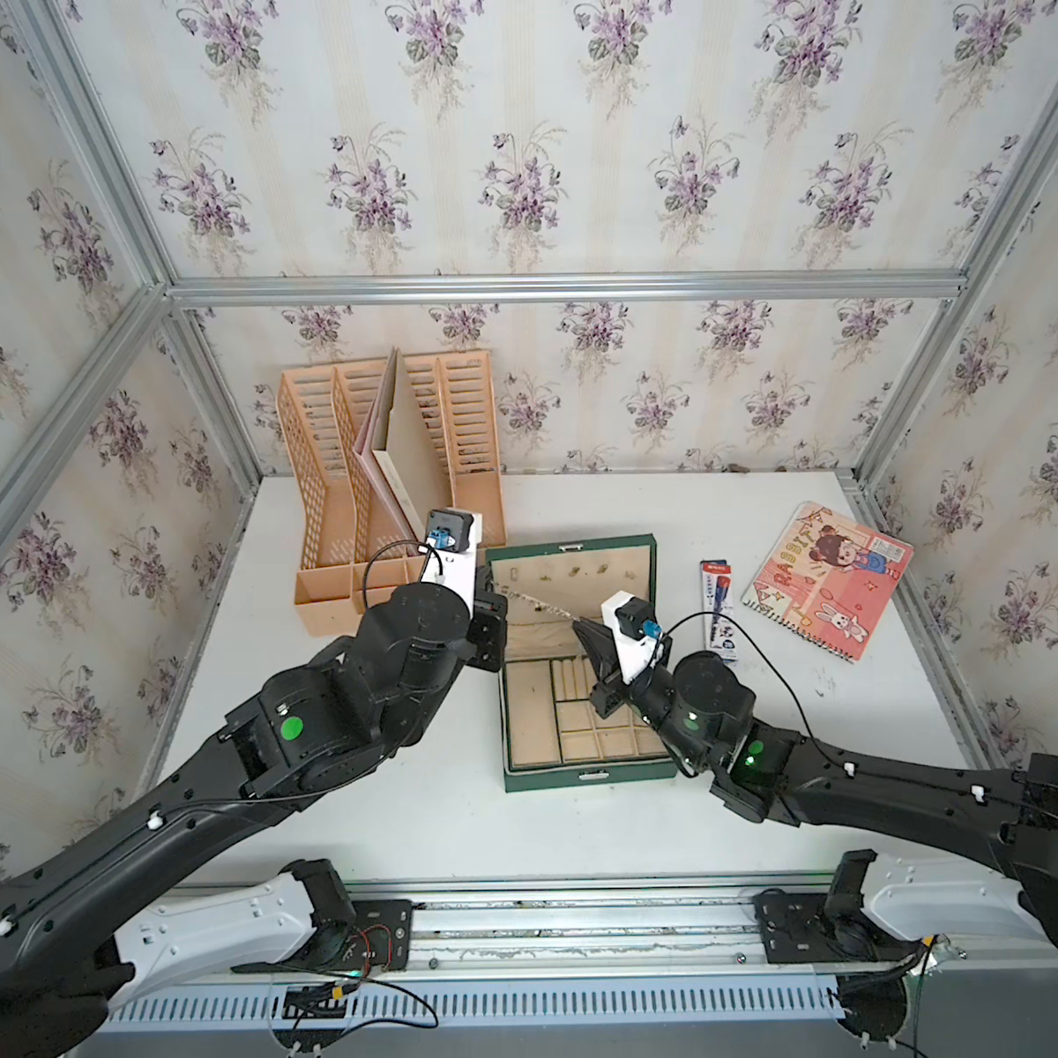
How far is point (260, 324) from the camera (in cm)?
104.1
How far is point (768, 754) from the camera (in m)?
0.609
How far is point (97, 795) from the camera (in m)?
0.833
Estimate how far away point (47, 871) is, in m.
0.400
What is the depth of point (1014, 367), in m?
0.922
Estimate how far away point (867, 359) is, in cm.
109.8
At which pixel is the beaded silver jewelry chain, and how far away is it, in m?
(544, 584), 0.885 m
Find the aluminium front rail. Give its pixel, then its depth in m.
(629, 924), 0.764 m
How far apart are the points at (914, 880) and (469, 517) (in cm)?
52.7
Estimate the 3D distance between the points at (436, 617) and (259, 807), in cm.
16.0
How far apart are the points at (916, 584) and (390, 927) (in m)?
0.995
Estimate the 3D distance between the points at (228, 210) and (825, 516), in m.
1.071
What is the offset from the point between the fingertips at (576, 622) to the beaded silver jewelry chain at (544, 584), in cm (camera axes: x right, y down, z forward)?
-3.6, -3.4, 13.2
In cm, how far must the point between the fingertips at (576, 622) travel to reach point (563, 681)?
18.0
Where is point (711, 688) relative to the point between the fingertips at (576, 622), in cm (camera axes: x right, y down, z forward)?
11.2, 3.5, -17.2
